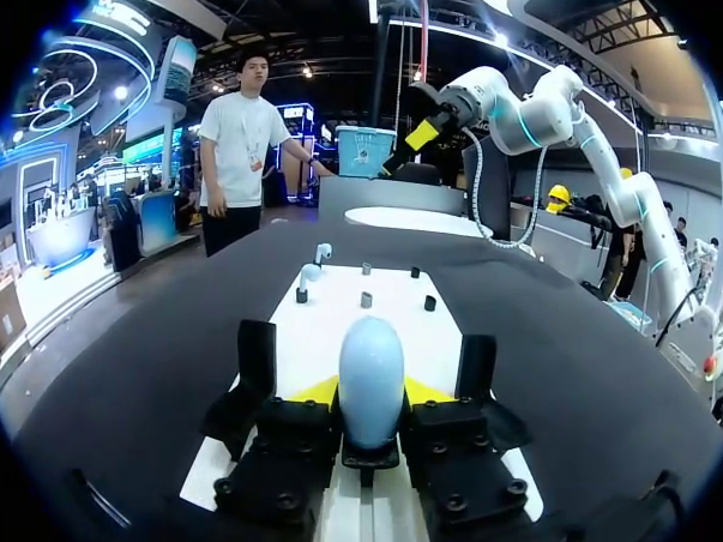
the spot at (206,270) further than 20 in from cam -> no
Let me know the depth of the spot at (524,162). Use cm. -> 495.8
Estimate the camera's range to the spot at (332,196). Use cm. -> 139.8
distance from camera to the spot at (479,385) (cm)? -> 11.1
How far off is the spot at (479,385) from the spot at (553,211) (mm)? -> 2285
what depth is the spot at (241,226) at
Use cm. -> 116.4
